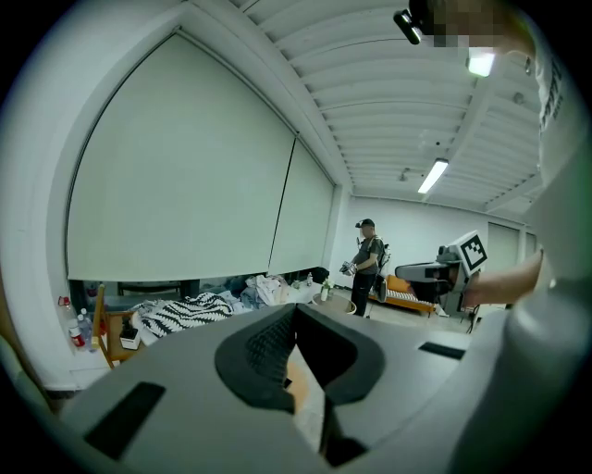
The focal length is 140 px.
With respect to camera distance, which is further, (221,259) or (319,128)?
(319,128)

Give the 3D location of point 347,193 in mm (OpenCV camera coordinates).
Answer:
(1369, -1110, 3421)

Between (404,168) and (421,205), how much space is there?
4.730 feet

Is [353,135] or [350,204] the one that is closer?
[353,135]

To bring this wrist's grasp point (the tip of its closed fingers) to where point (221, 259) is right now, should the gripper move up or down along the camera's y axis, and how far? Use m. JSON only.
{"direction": "down", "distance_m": 0.143}

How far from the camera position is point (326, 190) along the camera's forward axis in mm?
2738

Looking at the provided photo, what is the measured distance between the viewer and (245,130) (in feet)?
3.406

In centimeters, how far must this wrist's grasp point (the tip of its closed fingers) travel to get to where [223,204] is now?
113.8

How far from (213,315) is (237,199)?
0.906 m

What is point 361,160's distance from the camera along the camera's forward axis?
2397 mm

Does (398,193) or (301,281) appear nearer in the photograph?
(301,281)

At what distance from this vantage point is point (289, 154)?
1605mm

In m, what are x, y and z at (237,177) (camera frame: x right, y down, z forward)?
(-0.489, -0.507, 1.092)

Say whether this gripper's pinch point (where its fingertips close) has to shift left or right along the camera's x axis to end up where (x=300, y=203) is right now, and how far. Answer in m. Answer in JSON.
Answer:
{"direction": "right", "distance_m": 0.072}

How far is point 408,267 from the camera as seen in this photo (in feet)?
0.778

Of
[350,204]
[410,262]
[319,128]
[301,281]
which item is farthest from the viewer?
[350,204]

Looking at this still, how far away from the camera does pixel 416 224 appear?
9.491 ft

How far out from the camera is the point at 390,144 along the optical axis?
1.730m

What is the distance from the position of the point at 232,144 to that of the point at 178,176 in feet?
1.686

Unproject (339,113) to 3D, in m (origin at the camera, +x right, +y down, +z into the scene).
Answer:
(0.596, -1.656, 1.469)

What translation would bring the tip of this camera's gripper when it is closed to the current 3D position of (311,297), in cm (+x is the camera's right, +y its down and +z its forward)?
(29.0, 104.0, 226.0)

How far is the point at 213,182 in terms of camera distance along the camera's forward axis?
3.057ft

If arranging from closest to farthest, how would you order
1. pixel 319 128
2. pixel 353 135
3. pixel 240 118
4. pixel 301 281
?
1. pixel 240 118
2. pixel 319 128
3. pixel 353 135
4. pixel 301 281

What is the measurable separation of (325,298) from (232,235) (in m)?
1.387

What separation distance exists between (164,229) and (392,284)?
406.8 centimetres

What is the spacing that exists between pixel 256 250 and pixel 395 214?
3.615 meters

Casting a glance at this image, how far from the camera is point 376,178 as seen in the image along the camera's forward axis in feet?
9.364
